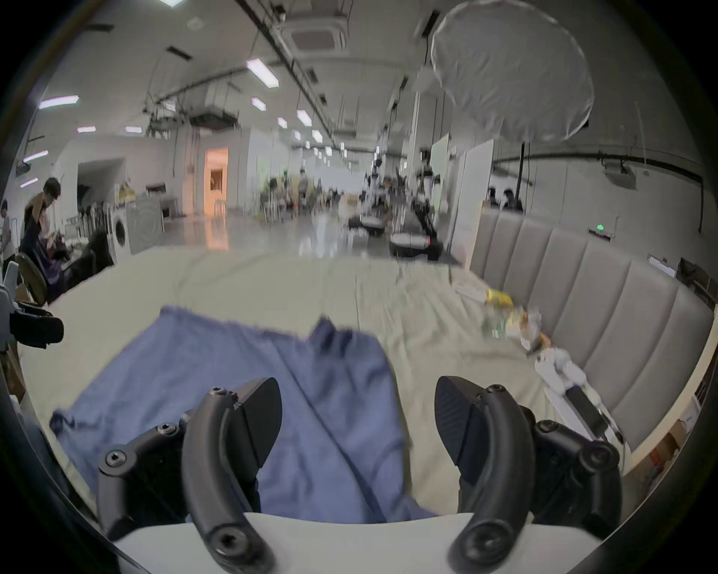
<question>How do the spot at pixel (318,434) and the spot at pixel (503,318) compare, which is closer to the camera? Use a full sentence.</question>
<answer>Measured from the camera, the closer of the spot at pixel (318,434) and the spot at pixel (503,318) is the spot at pixel (318,434).</answer>
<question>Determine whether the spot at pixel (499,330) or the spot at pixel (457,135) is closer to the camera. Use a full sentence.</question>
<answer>Checking the spot at pixel (499,330) against the spot at pixel (457,135), the one with less depth is the spot at pixel (499,330).</answer>
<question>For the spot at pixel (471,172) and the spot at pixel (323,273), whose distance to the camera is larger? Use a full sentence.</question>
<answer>Of the spot at pixel (471,172) and the spot at pixel (323,273), the camera is farther from the spot at pixel (471,172).</answer>
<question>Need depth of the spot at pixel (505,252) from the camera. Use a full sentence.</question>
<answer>Relative to the camera, the spot at pixel (505,252) sits at a depth of 74.5 cm.</answer>
